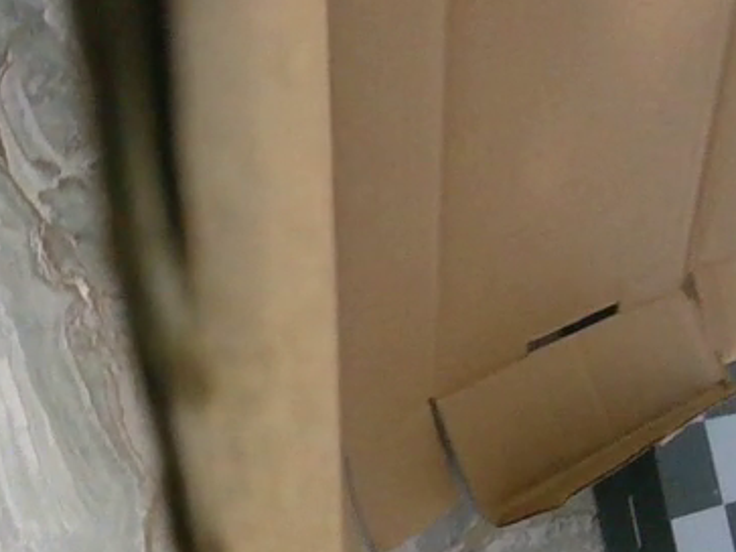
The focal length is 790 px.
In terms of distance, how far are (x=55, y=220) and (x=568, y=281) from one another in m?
0.202

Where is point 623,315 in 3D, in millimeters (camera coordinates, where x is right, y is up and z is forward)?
(111, -18, 356)

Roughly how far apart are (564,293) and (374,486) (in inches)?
4.37

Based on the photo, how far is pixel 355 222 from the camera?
0.882 ft

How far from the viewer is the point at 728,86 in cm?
34.4

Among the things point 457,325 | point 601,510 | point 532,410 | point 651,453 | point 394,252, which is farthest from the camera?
point 601,510

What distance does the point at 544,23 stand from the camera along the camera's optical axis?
11.04 inches

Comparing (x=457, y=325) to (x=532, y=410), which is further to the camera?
(x=532, y=410)

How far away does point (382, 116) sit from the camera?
10.24 inches

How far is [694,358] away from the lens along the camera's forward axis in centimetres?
37.1

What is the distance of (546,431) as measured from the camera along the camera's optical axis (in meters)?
0.331

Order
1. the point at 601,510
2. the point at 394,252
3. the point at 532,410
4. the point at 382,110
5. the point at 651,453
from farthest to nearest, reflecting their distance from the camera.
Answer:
the point at 601,510, the point at 651,453, the point at 532,410, the point at 394,252, the point at 382,110

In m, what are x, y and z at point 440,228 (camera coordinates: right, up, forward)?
(0.026, 0.017, 0.288)

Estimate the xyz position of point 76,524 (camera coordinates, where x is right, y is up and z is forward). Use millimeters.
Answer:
(-97, -83, 253)

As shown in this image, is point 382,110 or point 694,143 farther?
point 694,143

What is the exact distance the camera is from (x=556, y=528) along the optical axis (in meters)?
0.370

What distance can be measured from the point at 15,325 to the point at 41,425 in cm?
3.5

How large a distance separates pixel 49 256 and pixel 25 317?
0.078 ft

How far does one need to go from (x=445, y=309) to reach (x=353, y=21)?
112 millimetres

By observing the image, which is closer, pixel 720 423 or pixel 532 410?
pixel 532 410

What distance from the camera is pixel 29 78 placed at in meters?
0.284

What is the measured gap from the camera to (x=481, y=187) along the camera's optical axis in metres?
0.292

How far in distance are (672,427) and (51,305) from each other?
25.8cm
